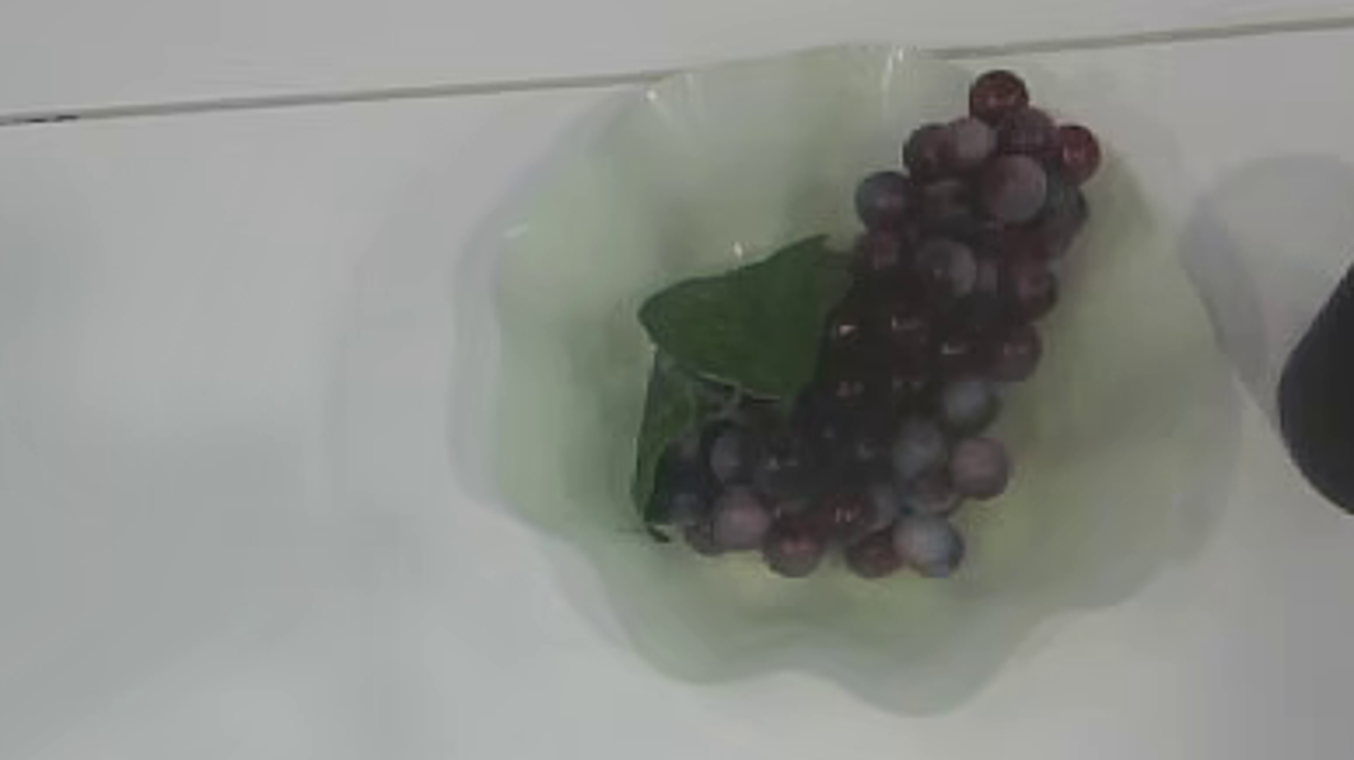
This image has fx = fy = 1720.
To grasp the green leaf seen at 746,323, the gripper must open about 5.1cm.
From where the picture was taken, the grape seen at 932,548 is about 51.8cm away.
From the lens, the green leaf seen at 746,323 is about 51.5cm away.
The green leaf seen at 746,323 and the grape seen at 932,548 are 8.7cm apart.
